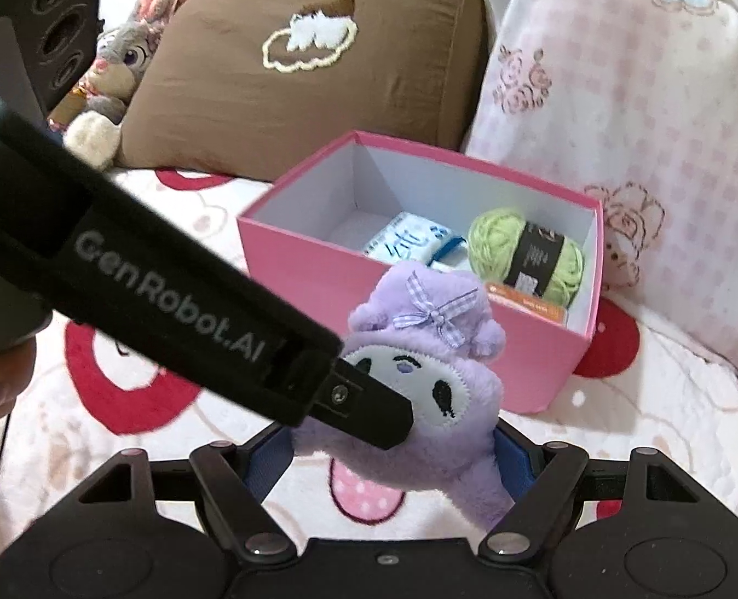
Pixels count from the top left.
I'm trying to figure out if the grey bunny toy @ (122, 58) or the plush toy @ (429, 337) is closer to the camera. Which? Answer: the plush toy
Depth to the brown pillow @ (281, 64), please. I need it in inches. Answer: approx. 18.2 in
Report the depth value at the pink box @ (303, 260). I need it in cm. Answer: approx. 30.8 cm
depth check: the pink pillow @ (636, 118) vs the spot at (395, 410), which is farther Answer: the pink pillow @ (636, 118)
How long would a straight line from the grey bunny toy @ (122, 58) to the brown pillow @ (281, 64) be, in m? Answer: approx. 0.436 m
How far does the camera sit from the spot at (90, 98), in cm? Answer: approx. 58.0 cm
